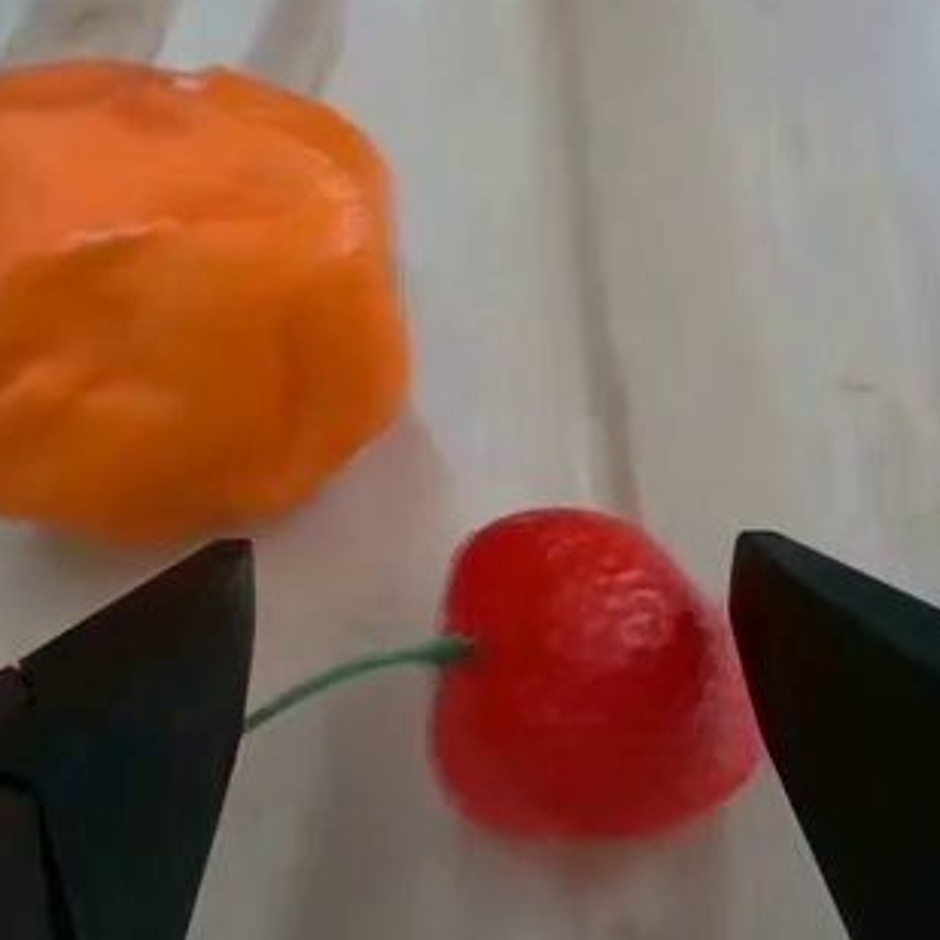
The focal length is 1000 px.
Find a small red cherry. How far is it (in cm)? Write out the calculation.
Position in the image: (585, 679)
Endpoints: (596, 512), (596, 844)
Apparent size = 844 − 512 = 332 px
Real size ≈ 3.9 cm
Depth = focal length × real size ÷ apparent size = 1000 × 3.9 ÷ 332 = 11.7 cm
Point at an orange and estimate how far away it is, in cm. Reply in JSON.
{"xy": [138, 293], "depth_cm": 11.5}
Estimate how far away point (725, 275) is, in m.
0.179
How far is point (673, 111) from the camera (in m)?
0.208
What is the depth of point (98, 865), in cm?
6.6
